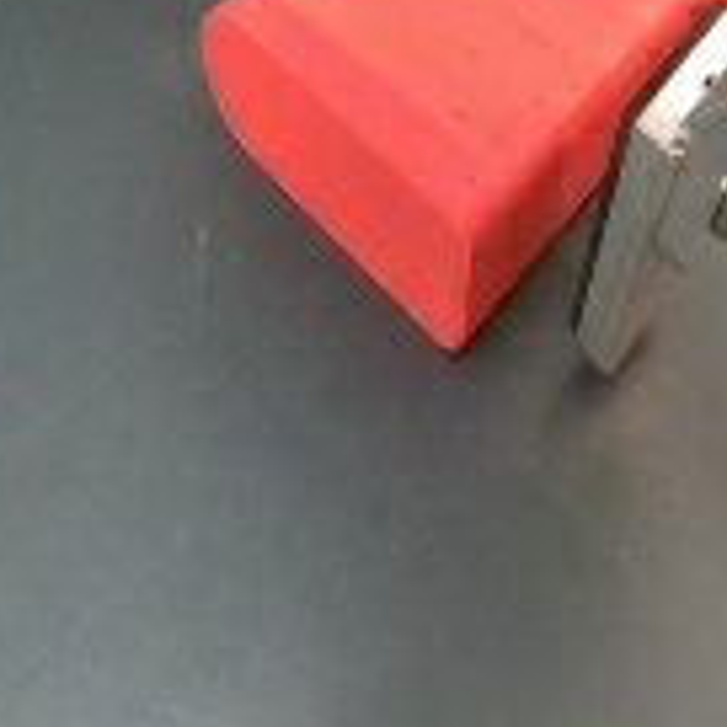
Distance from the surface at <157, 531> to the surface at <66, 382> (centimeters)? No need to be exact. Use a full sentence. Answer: The actual distance between the surface at <66, 382> and the surface at <157, 531> is close to 3 centimeters.
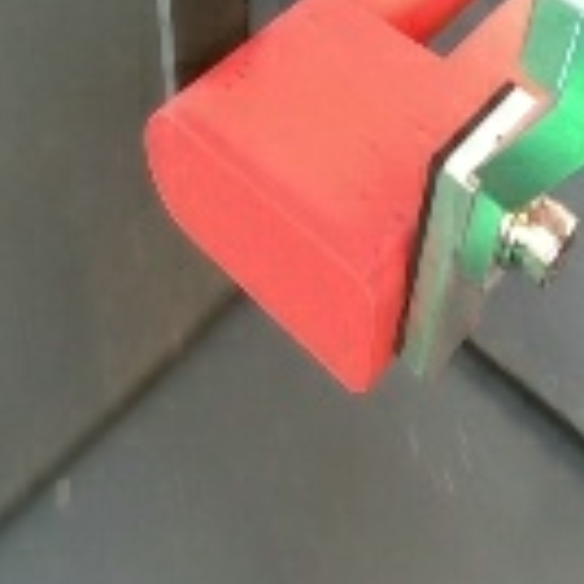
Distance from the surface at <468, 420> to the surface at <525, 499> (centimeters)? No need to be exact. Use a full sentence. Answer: The actual distance between the surface at <525, 499> and the surface at <468, 420> is close to 4 centimeters.
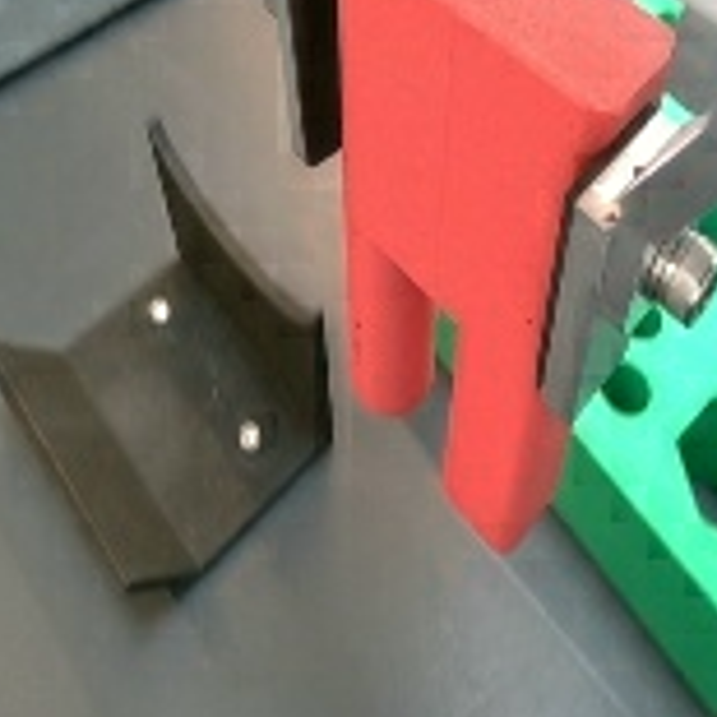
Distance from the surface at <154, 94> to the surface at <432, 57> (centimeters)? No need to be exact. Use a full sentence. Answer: The actual distance between the surface at <432, 57> and the surface at <154, 94> is close to 38 centimeters.
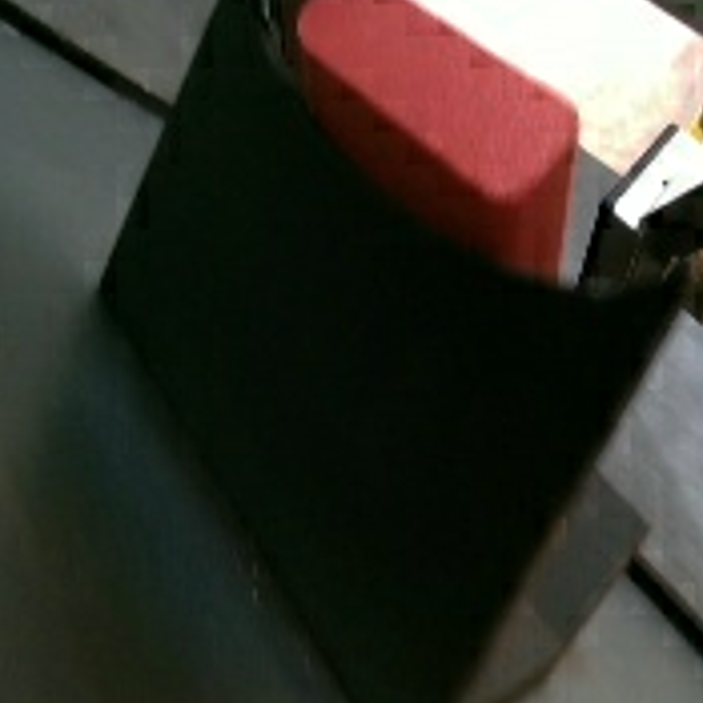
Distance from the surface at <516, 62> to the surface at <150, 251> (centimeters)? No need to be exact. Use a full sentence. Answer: The actual distance between the surface at <150, 251> and the surface at <516, 62> is close to 52 centimeters.
